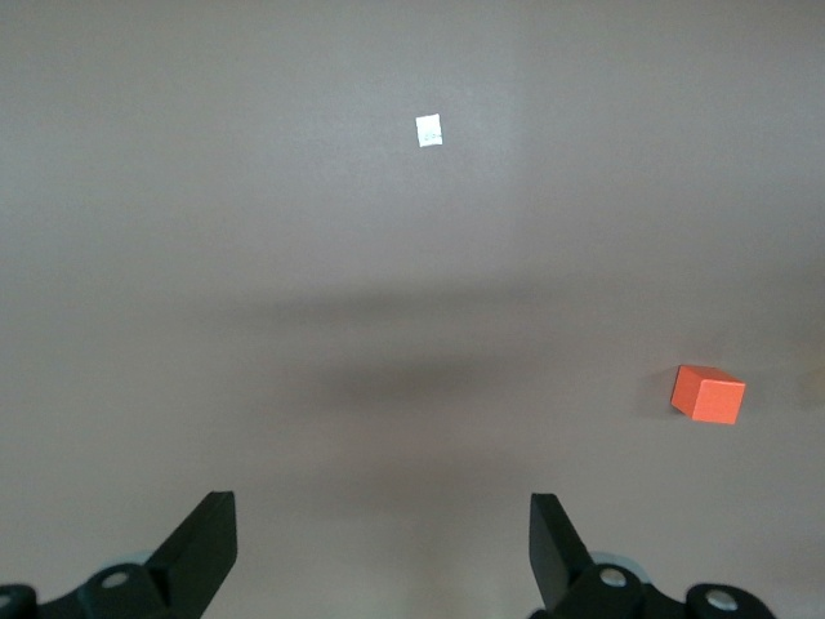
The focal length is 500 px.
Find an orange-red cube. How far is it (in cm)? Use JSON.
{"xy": [708, 393], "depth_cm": 53.9}
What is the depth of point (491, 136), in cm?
51.9
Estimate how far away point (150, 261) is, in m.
0.541
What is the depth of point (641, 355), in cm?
57.9
